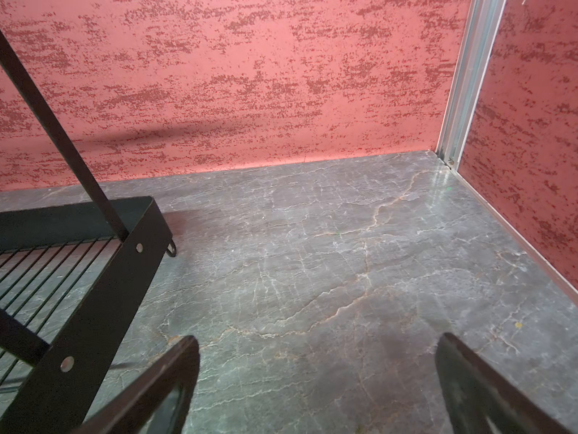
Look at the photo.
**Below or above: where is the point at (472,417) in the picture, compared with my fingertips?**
Below.

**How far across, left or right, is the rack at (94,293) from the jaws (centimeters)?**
Left 15.9 cm.

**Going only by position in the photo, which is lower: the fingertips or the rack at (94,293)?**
The fingertips.

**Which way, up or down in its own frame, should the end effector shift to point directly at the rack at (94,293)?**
Down.

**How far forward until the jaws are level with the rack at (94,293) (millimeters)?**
68 mm.

